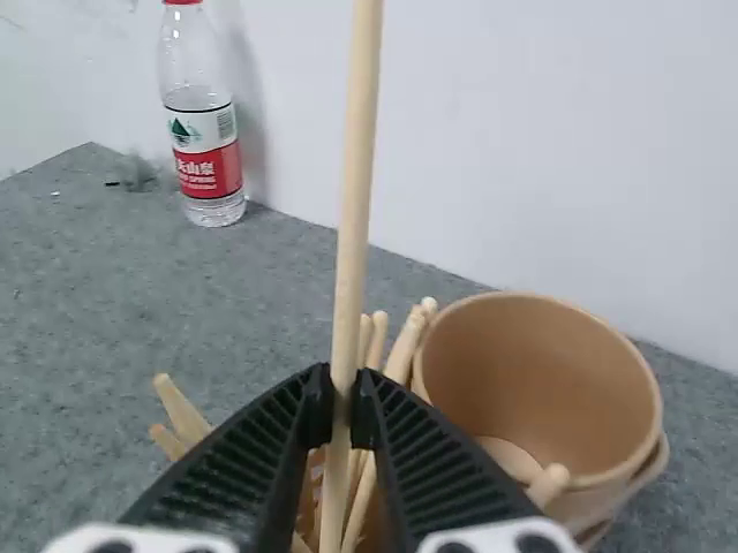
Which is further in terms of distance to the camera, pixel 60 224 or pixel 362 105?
pixel 60 224

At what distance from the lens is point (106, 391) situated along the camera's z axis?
1.263 ft

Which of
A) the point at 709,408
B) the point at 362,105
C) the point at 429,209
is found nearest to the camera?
the point at 362,105

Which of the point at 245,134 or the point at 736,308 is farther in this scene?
the point at 245,134

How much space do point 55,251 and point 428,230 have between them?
35.5 centimetres

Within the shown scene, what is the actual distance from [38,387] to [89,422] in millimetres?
55

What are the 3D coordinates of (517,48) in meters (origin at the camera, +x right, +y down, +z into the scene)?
(0.108, -0.159, 0.365)

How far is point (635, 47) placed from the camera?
1.084ft

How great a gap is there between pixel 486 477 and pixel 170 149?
600 millimetres

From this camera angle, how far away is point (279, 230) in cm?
52.2

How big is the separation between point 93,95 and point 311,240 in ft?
1.115

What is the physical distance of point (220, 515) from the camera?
0.269 feet

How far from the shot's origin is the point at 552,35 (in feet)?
1.149

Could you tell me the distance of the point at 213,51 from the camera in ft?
1.518

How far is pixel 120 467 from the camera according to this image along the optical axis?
0.341 m

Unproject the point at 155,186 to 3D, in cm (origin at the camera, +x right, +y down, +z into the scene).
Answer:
(-23.1, -10.2, 58.7)

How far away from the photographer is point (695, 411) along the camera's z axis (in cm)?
35.2

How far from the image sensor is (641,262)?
0.402m

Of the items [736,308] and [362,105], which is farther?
[736,308]

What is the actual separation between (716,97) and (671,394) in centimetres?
19.6

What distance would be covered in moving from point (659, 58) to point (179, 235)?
1.391 feet

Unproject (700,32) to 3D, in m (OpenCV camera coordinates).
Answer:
(0.200, -0.145, 0.309)

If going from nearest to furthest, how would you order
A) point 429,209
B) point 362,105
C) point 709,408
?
point 362,105 → point 709,408 → point 429,209
